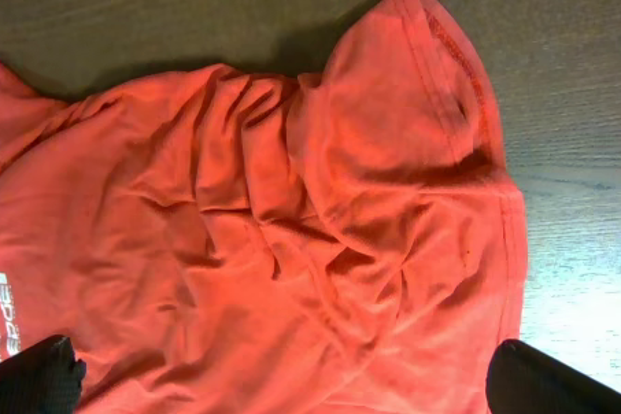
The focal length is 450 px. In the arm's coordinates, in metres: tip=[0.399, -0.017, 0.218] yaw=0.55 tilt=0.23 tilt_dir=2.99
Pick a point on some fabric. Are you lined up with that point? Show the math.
Fabric: at (233, 222)
Spot straight below the gripper: (339, 167)
Offset right in the image ≈ -0.073 m
Offset up in the image ≈ -0.046 m
Image right, in the arm's axes = (cos(yaw), sin(yaw)) = (cos(0.55), sin(0.55)) = (0.853, 0.523)
Image up, in the arm's axes = (-sin(yaw), cos(yaw)) = (-0.523, 0.853)
Move = offset right · image right + offset up · image up = -0.073 · (0.853, 0.523) + (-0.046) · (-0.523, 0.853) = (-0.038, -0.077) m
Goal = tip + move = (0.399, -0.017) + (-0.038, -0.077) = (0.361, -0.094) m
Distance to move = √((-0.038)² + (-0.077)²) = 0.086 m
Lined up (within 0.02 m)? 0.086 ≥ 0.02, so no
